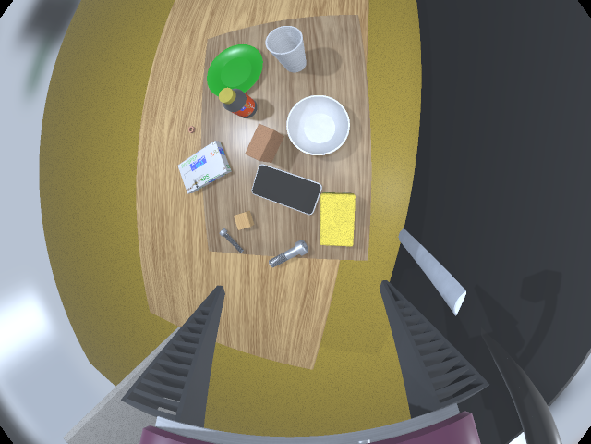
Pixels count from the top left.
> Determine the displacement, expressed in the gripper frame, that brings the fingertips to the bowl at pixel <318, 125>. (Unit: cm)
4.6 right, 5.2 up, 36.8 forward
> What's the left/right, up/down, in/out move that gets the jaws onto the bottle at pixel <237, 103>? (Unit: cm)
10.8 left, 10.3 up, 34.1 forward
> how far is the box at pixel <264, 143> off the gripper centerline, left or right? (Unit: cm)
5.5 left
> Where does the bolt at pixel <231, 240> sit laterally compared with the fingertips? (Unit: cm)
15.0 left
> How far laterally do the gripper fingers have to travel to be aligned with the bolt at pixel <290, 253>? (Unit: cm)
1.1 left
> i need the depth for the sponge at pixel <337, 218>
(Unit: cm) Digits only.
41.9
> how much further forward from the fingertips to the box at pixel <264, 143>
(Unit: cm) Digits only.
30.5
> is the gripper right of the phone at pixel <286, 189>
yes
